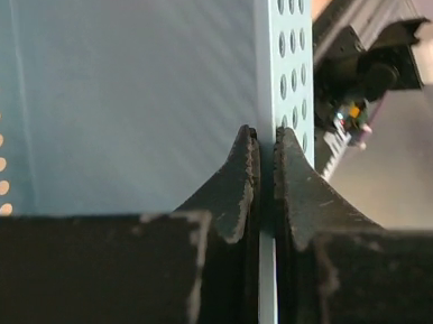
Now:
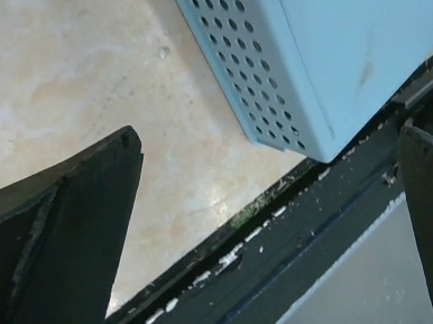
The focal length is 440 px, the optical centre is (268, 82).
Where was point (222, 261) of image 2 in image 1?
hidden
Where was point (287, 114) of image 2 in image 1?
hidden
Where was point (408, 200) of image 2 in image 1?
on the gripper
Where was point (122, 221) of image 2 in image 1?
on the gripper
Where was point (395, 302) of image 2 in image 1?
hidden
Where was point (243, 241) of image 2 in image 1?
hidden
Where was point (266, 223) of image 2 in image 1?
hidden
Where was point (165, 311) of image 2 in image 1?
out of view
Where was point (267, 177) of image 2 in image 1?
hidden
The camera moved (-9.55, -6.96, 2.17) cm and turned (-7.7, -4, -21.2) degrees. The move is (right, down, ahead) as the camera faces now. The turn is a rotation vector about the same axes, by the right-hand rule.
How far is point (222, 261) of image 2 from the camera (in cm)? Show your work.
Same point in image 1: hidden, so can't triangulate
Depth by eye ≈ 38.6 cm
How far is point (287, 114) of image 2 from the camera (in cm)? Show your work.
Same point in image 1: hidden, so can't triangulate
Depth by eye ≈ 30.7 cm
